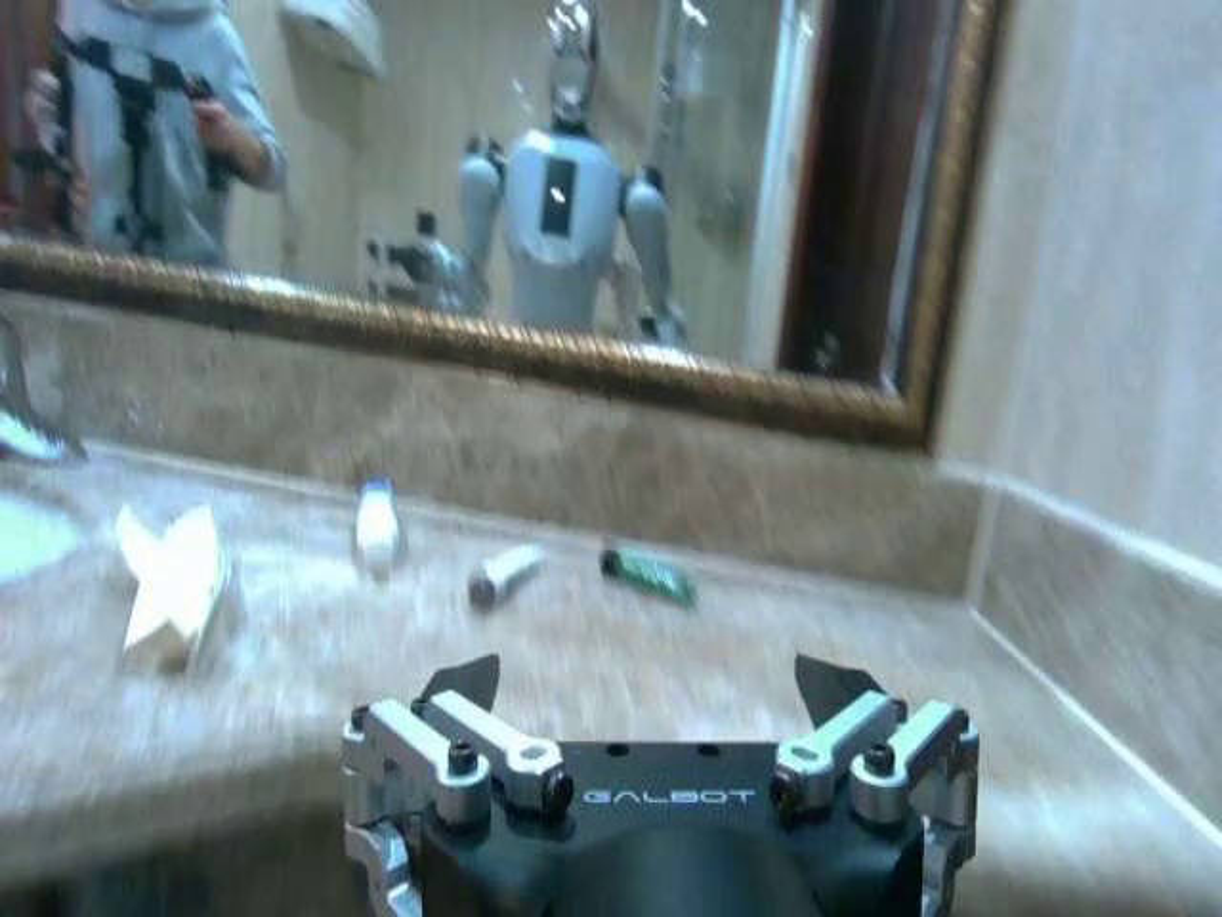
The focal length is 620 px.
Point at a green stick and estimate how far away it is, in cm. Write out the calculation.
Location: (650, 575)
Endpoints: (602, 554), (694, 591)
Apparent size = √((694 − 602)² + (591 − 554)²) = 99 px
Physical size ≈ 10.0 cm
Depth = focal length × physical size ÷ apparent size = 620 × 10.0 ÷ 99 = 62.6 cm
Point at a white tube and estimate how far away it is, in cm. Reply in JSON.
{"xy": [505, 574], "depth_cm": 58.4}
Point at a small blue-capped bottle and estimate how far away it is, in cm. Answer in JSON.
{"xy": [377, 526], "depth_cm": 58.3}
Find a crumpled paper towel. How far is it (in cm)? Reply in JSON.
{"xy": [176, 589], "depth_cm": 44.3}
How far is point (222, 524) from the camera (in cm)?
61.6
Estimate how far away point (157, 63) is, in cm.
148.3
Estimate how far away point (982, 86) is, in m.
0.706
